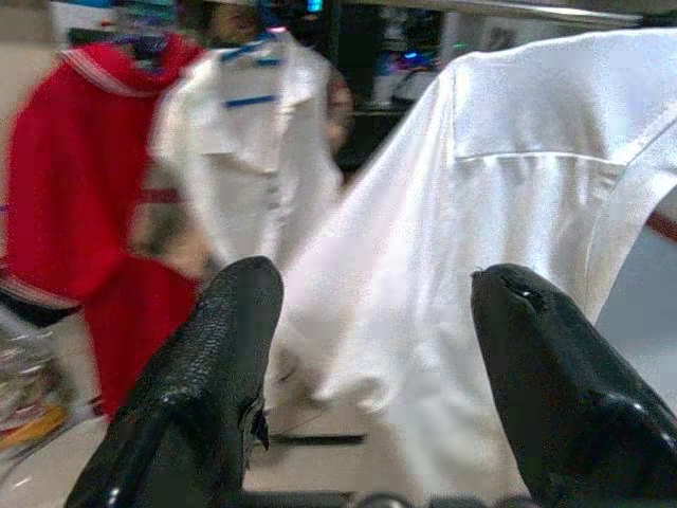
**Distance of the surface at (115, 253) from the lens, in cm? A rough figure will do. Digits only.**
51

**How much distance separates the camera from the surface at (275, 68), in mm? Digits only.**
558

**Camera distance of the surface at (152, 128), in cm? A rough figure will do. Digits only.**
50

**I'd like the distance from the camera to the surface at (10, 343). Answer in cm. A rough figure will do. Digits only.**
86

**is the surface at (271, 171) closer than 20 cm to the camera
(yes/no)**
no

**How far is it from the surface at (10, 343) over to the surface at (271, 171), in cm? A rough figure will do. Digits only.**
71

